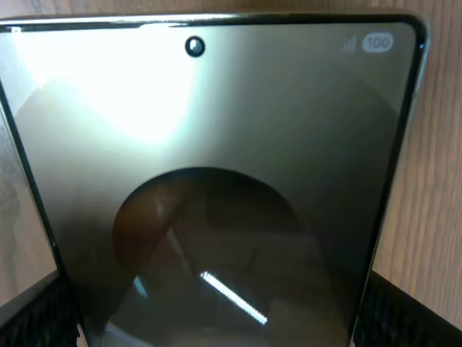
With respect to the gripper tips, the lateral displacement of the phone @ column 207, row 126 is 0.2 centimeters to the left.
